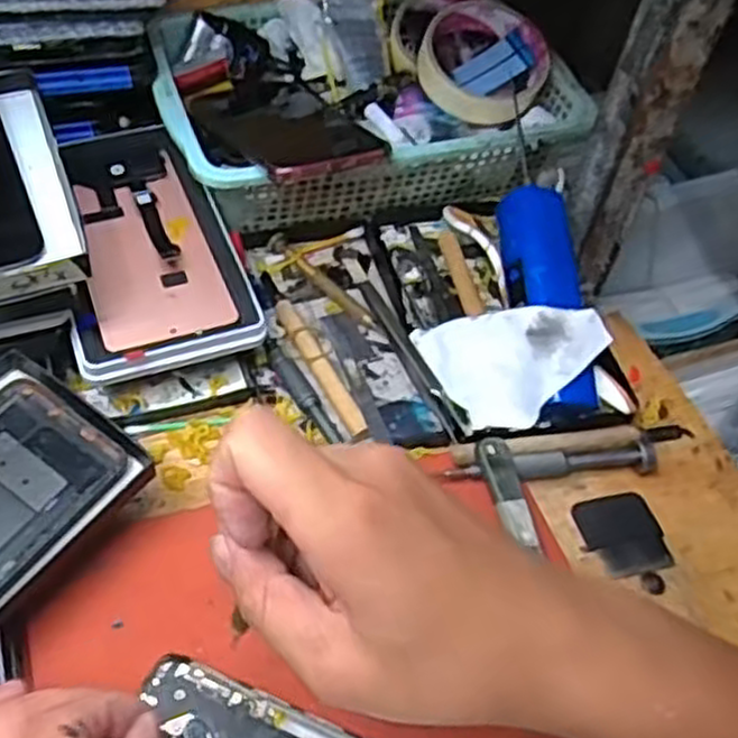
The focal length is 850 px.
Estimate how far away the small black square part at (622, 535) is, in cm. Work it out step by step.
Opposite edges: (606, 496), (636, 575)
True size ≈ 4.3 cm
Size in the image = √((636 − 606)² + (575 − 496)²) = 85 px
Distance = focal length × true size / size in the image = 850 × 4.3 / 85 = 43.0 cm
